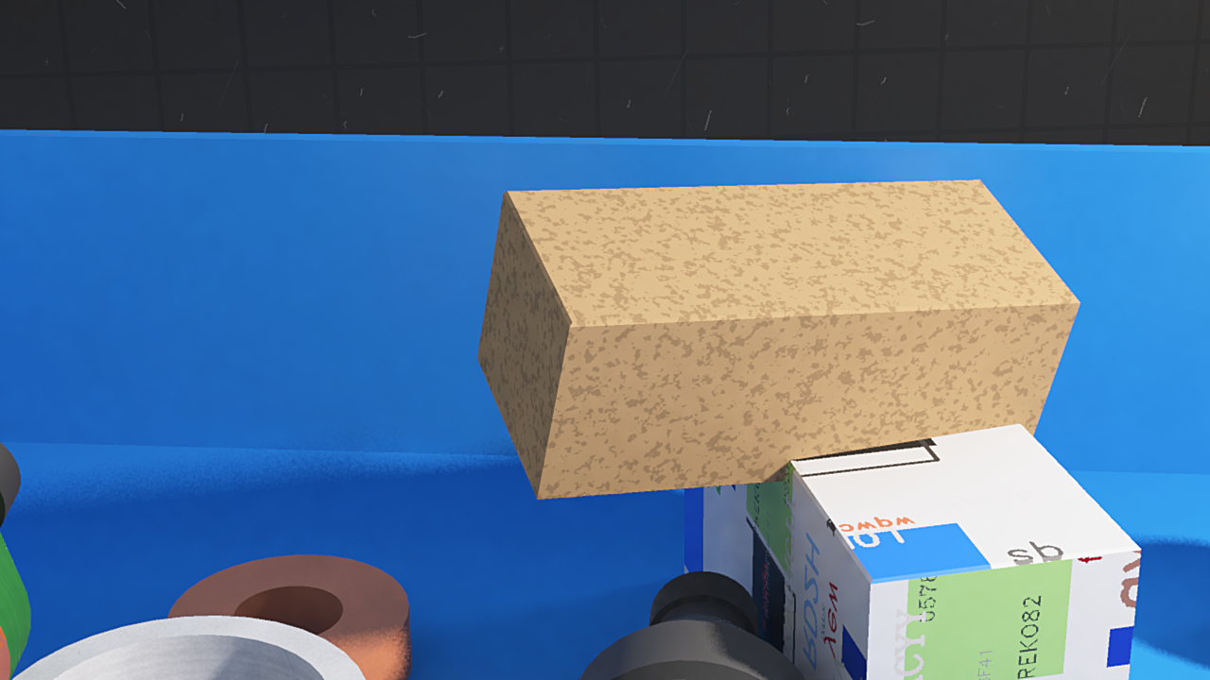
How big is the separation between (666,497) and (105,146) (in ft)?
0.743

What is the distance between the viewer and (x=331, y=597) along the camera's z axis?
628 millimetres

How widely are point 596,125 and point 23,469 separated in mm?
456

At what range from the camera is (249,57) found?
1.099 metres

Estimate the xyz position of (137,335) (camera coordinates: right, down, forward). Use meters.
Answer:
(-0.166, -0.002, 0.748)

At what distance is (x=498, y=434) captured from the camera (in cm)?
75.1

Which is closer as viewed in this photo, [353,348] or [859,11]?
[353,348]

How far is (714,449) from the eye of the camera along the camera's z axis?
1.751 feet

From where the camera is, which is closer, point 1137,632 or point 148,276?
point 1137,632

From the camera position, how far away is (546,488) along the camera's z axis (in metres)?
0.524

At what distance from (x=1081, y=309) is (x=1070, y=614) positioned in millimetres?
229

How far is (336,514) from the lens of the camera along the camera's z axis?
0.714 m

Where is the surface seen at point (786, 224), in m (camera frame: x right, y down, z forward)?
(0.047, -0.030, 0.549)

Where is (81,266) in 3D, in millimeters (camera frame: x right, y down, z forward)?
(-183, -26, 739)

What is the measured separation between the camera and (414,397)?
2.454ft

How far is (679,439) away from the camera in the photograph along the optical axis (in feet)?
1.733

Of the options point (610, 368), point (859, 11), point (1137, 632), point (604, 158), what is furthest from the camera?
point (859, 11)

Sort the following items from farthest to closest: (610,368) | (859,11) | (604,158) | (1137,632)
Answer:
(859,11), (604,158), (1137,632), (610,368)

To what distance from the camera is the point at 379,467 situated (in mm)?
746

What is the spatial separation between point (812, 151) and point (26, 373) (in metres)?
0.292

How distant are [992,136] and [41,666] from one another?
0.725 metres

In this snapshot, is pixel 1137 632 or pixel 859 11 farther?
pixel 859 11
